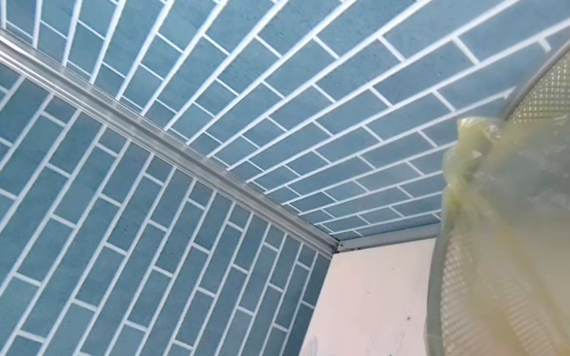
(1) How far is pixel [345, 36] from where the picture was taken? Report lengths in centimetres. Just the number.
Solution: 45.6
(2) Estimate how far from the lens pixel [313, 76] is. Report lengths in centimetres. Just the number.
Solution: 53.0
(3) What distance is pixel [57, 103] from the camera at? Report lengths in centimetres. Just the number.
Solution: 79.0
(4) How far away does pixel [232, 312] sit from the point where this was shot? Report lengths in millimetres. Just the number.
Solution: 845
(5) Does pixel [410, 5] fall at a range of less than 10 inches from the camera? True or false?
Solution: False.
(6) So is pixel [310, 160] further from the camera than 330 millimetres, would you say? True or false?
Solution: True.
